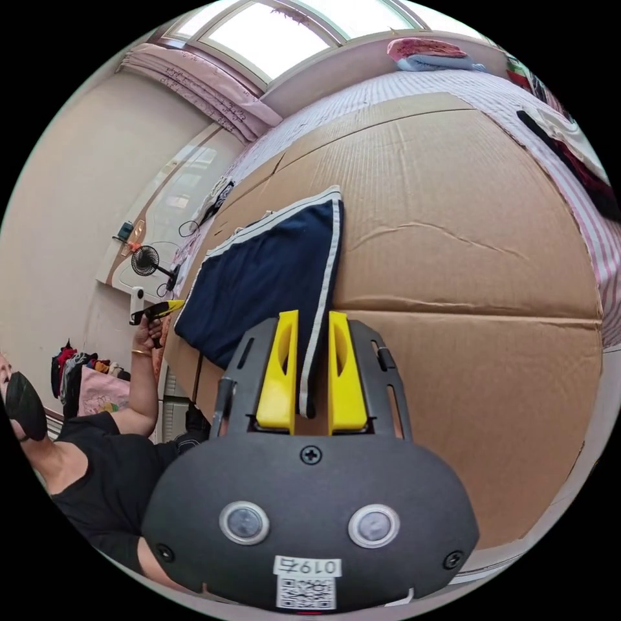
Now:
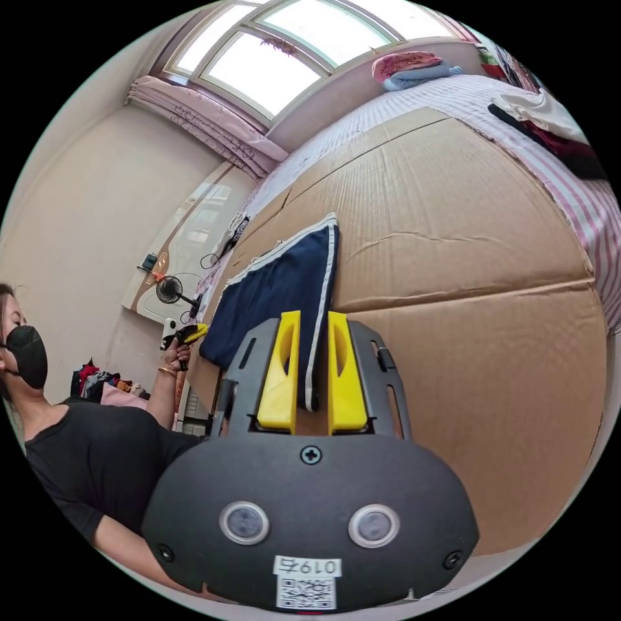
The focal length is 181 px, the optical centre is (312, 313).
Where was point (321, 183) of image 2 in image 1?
[322, 151]
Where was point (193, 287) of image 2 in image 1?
[171, 257]
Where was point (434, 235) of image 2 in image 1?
[462, 235]
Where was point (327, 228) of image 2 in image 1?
[330, 203]
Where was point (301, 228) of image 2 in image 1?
[296, 199]
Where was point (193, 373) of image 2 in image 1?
[172, 355]
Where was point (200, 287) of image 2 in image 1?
[178, 257]
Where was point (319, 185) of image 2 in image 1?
[318, 153]
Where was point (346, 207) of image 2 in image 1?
[353, 181]
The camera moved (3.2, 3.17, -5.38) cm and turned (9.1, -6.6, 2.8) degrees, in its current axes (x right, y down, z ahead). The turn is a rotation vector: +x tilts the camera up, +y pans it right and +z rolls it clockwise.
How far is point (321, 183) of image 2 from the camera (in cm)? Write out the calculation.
Same point in image 1: (322, 151)
Lens distortion: too large to triangulate
Depth by eye ≈ 63.8 cm
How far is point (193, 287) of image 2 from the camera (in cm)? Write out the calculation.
Same point in image 1: (171, 257)
Lens distortion: too large to triangulate
Depth by eye ≈ 172.2 cm
